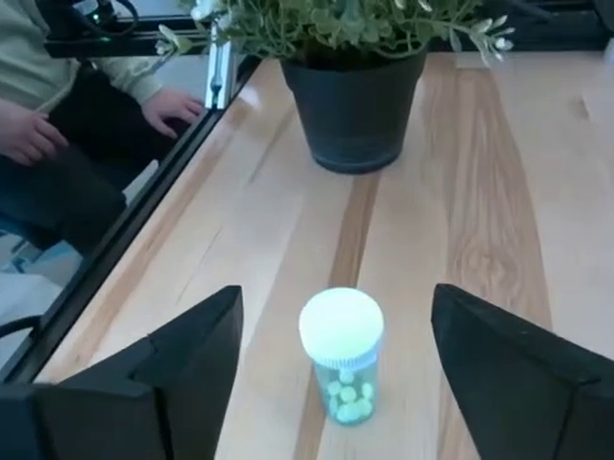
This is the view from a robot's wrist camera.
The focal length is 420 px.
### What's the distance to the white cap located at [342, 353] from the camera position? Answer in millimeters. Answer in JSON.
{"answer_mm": 124}

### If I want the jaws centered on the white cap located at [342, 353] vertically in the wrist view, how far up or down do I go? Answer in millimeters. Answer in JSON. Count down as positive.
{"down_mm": 21}

